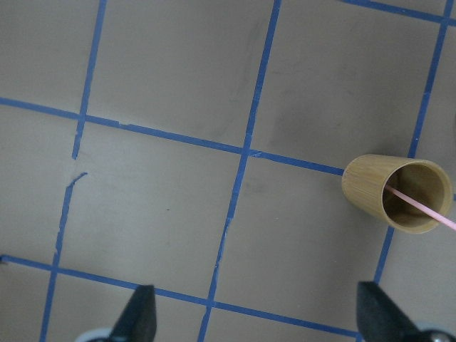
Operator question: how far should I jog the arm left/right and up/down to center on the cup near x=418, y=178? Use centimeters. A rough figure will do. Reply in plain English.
About 22 centimeters right and 3 centimeters up.
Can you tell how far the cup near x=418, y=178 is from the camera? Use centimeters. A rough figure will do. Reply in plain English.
Somewhere near 41 centimeters.
